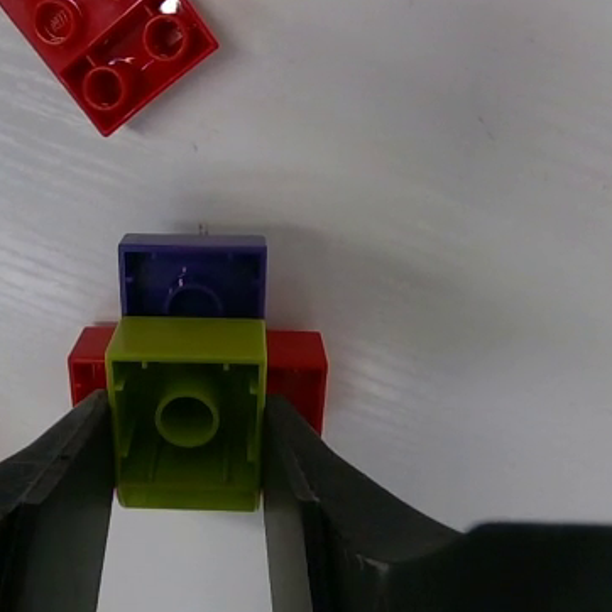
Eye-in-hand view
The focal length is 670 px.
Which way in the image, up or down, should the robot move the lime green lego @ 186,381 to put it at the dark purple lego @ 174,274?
up
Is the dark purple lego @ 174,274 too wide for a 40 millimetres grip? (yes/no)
no
